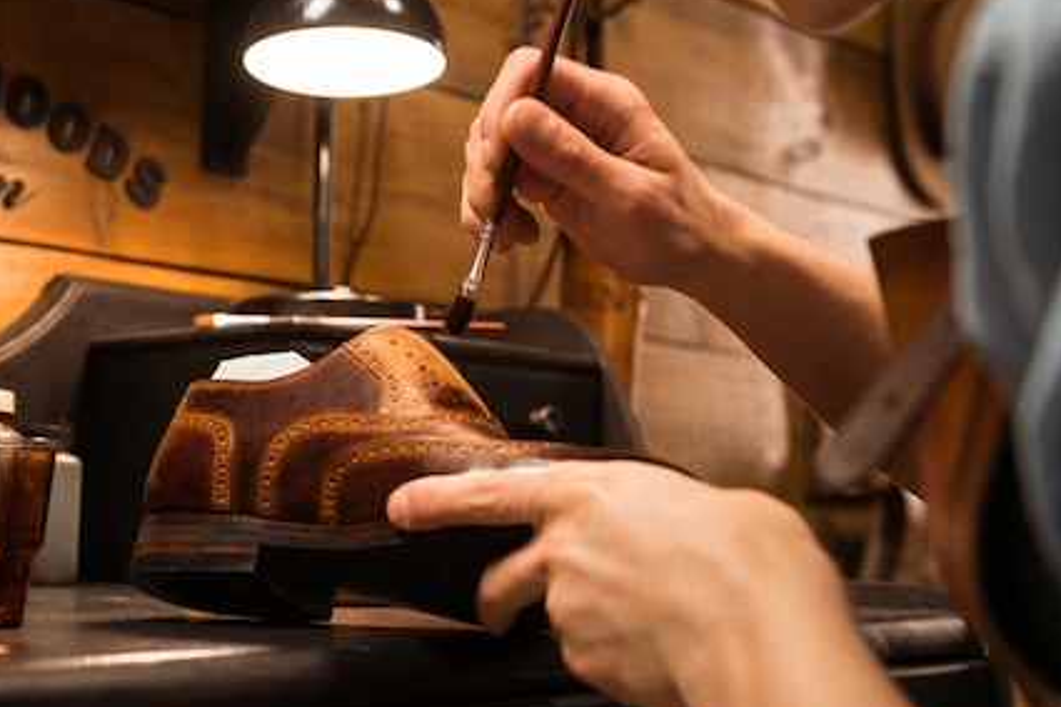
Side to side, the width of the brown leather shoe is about 0.1 m.
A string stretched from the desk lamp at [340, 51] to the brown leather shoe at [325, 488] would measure 0.6 m.
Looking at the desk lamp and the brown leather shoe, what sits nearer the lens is the brown leather shoe.
